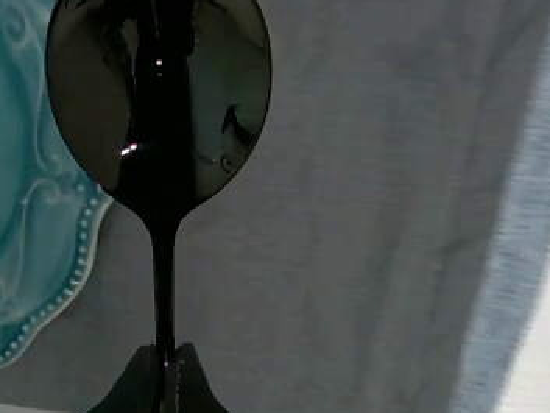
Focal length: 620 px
In terms of distance from the camera, does the grey mat seen at (x=359, y=209) exceed the black spoon seen at (x=159, y=61)? (yes/no) yes
So how far away from us is the spot at pixel (x=112, y=98) in this picture (centimeters)? Digits only. 11.0
How far from the camera would you say the spot at pixel (x=117, y=70) is (centimeters)? Digits only. 10.8
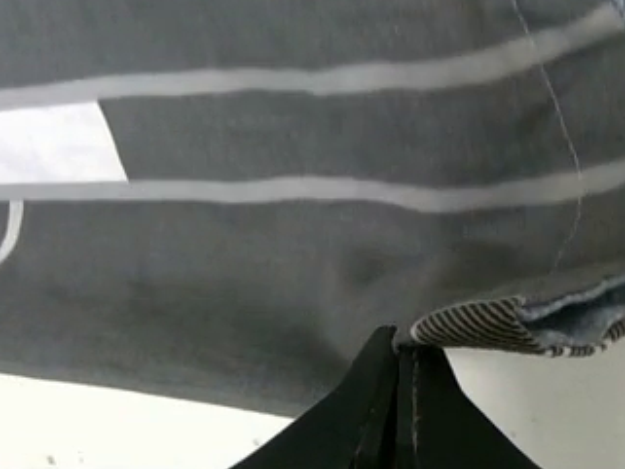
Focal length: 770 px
In terms of distance from the camera, does the spot at pixel (x=345, y=275) exceed the striped hem seen at (x=476, y=325)? (yes/no) yes
So how far away from us is the spot at pixel (x=207, y=28) in this picture (centimeters)? Digits only. 19.6
How far from the camera would you say the spot at pixel (x=174, y=434) is (centimeters)? Digits only. 28.6
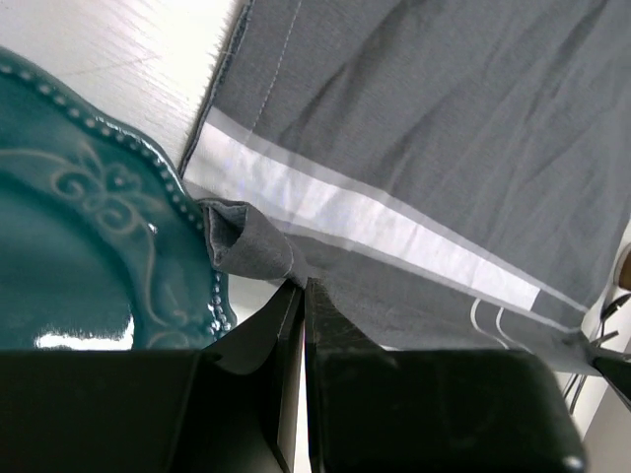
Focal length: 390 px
In terms of distance from the camera, does the spot at pixel (x=78, y=266) exceed the spot at pixel (x=563, y=140)? (yes/no) no
So how far away from us is the teal plate seen at (x=79, y=257) in this picture (centimeters)? Digits only. 13.6
How far from the camera would you say the spot at pixel (x=1, y=314) is (centimeters)? Digits only. 12.7
